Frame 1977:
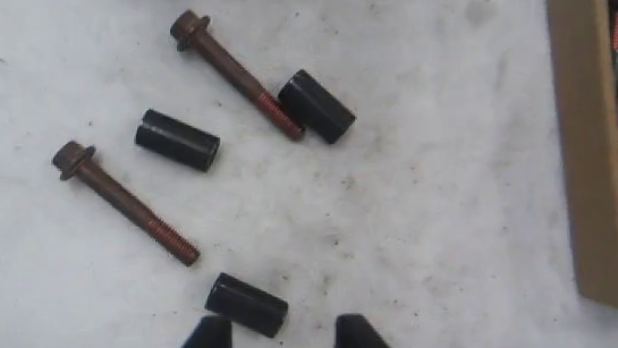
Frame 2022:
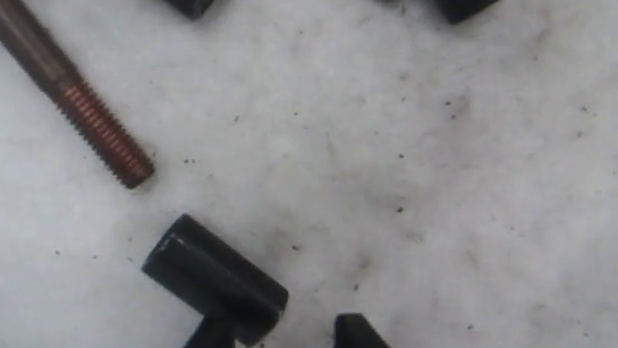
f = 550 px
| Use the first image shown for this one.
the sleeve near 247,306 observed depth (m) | 0.24 |
